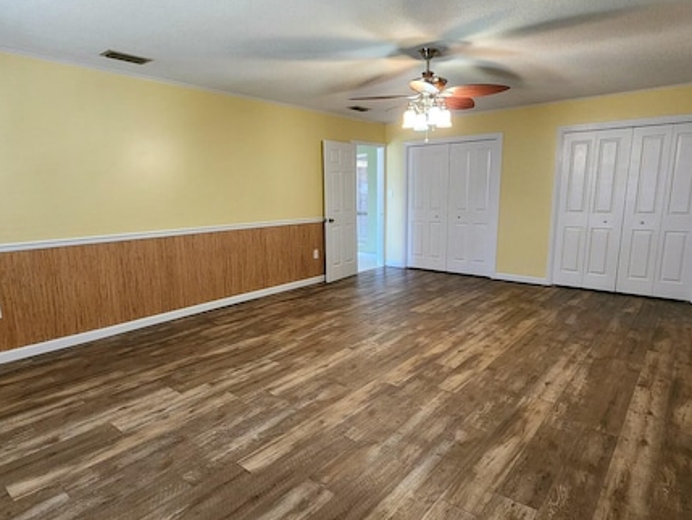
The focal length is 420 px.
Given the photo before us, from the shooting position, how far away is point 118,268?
12.7ft

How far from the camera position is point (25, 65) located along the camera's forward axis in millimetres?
3154

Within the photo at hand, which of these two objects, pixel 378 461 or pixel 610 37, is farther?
pixel 610 37

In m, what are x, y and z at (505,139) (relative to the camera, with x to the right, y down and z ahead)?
(2.12, -1.60, 5.63)

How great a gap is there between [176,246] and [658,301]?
530cm

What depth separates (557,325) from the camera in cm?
402

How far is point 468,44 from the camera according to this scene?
3.06 meters

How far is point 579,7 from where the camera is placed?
2.44 m

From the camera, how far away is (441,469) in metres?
2.04

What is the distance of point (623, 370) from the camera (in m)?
3.06

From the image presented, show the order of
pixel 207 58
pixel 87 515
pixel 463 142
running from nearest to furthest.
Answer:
pixel 87 515 < pixel 207 58 < pixel 463 142

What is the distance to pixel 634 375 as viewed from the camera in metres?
2.99

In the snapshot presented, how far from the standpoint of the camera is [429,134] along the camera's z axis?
6252mm

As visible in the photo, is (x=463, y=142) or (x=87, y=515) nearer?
(x=87, y=515)

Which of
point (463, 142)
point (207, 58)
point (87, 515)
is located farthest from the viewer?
point (463, 142)

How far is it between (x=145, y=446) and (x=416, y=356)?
1.99m

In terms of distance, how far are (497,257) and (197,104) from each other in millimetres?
4276

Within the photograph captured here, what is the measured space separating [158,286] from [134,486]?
255cm

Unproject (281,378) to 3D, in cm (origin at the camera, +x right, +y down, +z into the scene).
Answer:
(-46, 84, 298)

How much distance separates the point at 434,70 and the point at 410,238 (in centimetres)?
330

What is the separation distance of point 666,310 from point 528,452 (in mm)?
3355

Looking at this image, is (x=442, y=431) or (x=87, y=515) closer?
(x=87, y=515)

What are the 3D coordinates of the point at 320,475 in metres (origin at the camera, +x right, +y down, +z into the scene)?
(-0.12, 1.02, 1.99)
